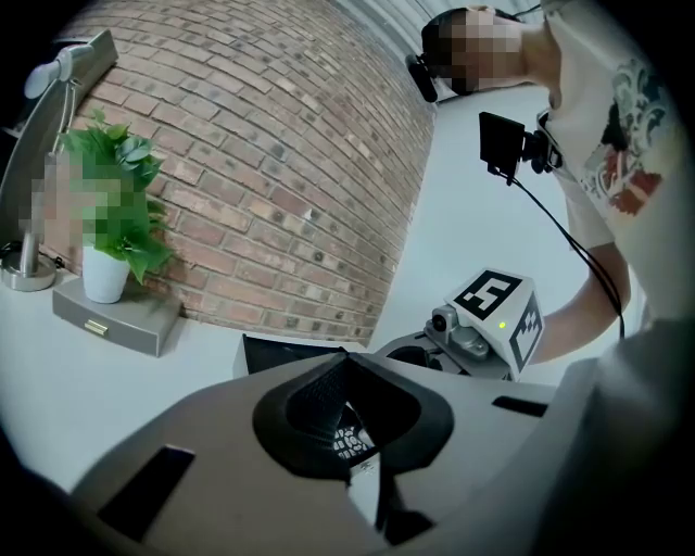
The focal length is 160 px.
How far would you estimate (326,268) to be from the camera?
1.870 feet

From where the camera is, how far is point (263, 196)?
400mm

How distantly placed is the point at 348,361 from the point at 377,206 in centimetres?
68.3

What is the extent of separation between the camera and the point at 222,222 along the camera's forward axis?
13.77 inches

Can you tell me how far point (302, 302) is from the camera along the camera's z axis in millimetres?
534

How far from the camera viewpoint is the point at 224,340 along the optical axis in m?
0.333

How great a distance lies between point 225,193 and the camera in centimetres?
34.0

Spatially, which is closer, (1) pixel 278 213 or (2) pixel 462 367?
(2) pixel 462 367

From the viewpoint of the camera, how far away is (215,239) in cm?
34.8

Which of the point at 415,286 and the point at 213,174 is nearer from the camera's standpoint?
the point at 213,174

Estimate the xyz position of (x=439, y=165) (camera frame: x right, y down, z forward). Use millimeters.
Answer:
(569, -662, 810)

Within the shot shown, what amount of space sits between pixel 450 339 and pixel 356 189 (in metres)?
0.599

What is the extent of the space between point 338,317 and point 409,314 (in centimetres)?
33.5

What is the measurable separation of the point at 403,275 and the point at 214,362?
2.602ft

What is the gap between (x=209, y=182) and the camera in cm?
30.8

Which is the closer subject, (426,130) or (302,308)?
(302,308)

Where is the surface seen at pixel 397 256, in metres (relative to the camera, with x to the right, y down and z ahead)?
(0.270, -0.091, 0.818)
